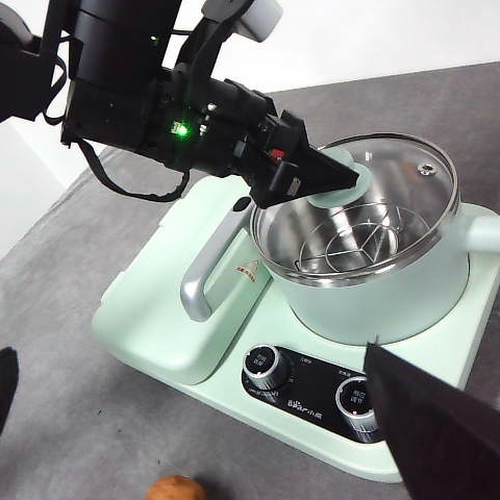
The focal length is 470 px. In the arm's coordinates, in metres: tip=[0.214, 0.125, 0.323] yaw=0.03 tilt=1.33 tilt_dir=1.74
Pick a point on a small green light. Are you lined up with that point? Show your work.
Small green light: at (180, 129)
Going straight down, the gripper lands: below the image
Offset right in the image ≈ -0.018 m
Offset up in the image ≈ 0.207 m
Image right, in the arm's axes = (cos(yaw), sin(yaw)) = (cos(0.03), sin(0.03)) = (1.000, 0.030)
Image up, in the arm's axes = (-sin(yaw), cos(yaw)) = (-0.030, 1.000)
Move = offset right × image right + offset up × image up = -0.018 × (1.000, 0.030) + 0.207 × (-0.030, 1.000) = (-0.024, 0.206) m
New position = tip + move = (0.214, 0.125) + (-0.024, 0.206) = (0.190, 0.331) m
Distance to move = √((-0.024)² + 0.206²) = 0.207 m
Lined up (within 0.02 m)? 0.207 ≥ 0.02, so no
